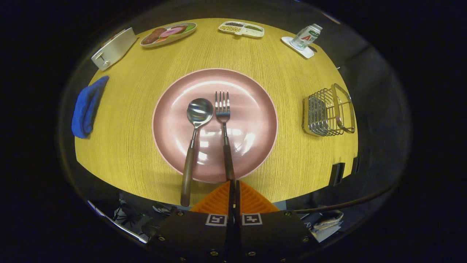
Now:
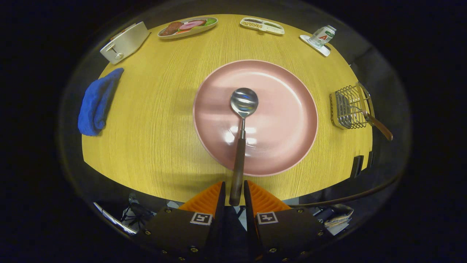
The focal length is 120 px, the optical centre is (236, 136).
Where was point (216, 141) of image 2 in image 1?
[173, 148]
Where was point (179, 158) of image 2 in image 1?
[146, 162]
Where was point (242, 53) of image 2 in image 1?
[211, 61]
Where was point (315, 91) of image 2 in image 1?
[285, 97]
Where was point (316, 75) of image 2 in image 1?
[289, 79]
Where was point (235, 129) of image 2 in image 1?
[191, 137]
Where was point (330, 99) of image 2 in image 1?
[302, 105]
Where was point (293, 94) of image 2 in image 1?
[254, 101]
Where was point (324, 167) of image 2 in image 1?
[292, 175]
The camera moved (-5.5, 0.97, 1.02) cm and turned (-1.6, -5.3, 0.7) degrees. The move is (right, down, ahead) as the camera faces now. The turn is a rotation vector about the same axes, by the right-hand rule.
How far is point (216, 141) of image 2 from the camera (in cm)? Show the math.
Same point in image 1: (173, 148)
Lens distortion: too large to triangulate
Depth ≈ 17.3 cm
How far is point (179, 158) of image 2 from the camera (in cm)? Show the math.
Same point in image 1: (146, 162)
Lens distortion: too large to triangulate
Depth ≈ 17.3 cm
